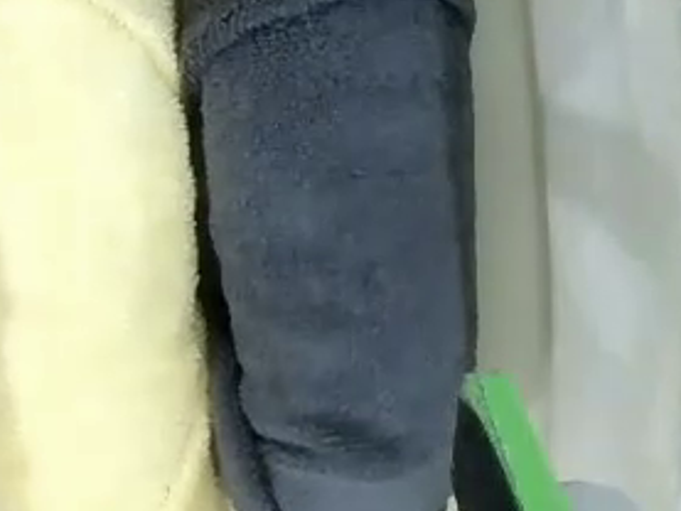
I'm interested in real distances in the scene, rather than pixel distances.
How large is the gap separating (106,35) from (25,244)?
0.195 feet

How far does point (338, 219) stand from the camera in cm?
22.7

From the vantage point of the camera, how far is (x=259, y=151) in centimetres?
22.4

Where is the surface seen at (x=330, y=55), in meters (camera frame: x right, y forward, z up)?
(-0.002, 0.216, 0.049)

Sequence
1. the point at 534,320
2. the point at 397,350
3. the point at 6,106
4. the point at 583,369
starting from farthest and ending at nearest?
1. the point at 534,320
2. the point at 583,369
3. the point at 397,350
4. the point at 6,106

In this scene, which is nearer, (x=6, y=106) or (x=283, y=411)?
(x=6, y=106)

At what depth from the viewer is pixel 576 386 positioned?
284mm

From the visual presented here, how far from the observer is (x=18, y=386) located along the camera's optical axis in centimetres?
24.0

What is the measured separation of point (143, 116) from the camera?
23.1 centimetres

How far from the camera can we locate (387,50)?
218mm

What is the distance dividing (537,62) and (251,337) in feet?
0.42

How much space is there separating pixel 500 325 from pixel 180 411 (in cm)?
11.8

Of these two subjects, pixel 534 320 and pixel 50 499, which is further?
pixel 534 320

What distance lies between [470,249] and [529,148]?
0.06m

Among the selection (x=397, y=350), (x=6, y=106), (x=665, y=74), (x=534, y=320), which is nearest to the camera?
(x=665, y=74)

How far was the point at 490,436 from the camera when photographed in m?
0.13

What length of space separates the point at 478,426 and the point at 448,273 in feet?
0.35

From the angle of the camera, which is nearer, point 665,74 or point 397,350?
point 665,74

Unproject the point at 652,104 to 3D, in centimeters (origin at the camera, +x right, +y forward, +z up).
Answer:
(6.7, 18.2, 3.0)

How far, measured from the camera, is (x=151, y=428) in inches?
9.81

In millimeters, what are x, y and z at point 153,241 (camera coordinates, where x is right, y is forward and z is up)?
(-51, 240, 3)

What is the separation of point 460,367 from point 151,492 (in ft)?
0.32

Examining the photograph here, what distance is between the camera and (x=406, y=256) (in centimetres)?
23.2
